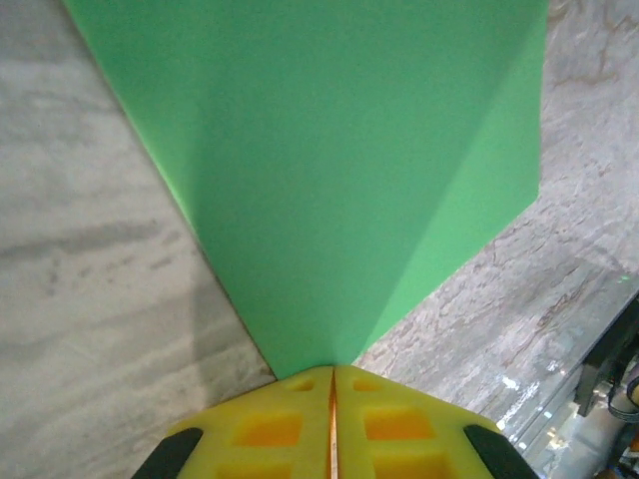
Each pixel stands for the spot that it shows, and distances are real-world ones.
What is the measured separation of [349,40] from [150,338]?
0.058 m

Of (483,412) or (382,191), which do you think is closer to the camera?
(382,191)

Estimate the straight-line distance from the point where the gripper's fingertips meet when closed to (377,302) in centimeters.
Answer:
2.3

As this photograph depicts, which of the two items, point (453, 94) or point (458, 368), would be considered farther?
point (458, 368)

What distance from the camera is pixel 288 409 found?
7.1 cm

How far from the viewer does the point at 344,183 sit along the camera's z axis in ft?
0.245

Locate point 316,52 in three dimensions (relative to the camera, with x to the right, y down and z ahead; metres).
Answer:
(-0.001, -0.030, 0.061)

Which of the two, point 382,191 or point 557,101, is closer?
point 382,191

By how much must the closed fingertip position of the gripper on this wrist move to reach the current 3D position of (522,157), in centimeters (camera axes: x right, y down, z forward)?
(5.6, -5.9, 2.0)

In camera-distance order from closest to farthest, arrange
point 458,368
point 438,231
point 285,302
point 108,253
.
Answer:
point 108,253
point 285,302
point 438,231
point 458,368

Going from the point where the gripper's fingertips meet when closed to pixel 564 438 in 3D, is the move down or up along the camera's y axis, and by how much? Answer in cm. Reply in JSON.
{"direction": "down", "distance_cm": 13.7}

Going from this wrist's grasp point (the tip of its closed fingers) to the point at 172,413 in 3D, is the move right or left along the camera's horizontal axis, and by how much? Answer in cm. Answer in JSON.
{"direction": "left", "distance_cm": 2.8}

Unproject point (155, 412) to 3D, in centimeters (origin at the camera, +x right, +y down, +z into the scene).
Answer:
(-2.9, 2.9, 6.6)

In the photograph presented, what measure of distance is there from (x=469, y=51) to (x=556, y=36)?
3.6 cm

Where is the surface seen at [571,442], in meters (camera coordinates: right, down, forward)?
(0.236, 0.193, 0.369)

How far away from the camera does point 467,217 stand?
106 millimetres

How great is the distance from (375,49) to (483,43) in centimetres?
3.3

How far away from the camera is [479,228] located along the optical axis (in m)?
0.112

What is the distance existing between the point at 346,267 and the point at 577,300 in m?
0.179

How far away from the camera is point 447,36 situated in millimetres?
78

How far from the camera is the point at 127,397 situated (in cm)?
6.1

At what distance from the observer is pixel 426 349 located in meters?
0.118

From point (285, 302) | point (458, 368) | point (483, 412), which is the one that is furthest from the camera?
point (483, 412)

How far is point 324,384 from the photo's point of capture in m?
0.079

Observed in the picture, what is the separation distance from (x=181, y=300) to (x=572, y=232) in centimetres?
16.1

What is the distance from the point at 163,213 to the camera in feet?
0.179

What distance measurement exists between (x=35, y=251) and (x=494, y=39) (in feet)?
0.313
